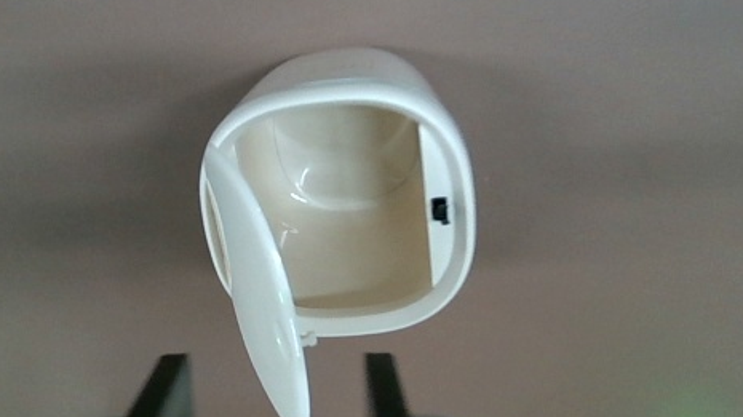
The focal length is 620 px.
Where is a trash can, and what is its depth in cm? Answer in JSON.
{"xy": [449, 237], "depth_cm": 29.7}
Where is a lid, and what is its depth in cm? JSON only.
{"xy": [266, 317], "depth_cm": 27.7}
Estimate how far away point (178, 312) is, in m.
0.482
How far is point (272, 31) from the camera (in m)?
0.402
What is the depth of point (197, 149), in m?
0.433
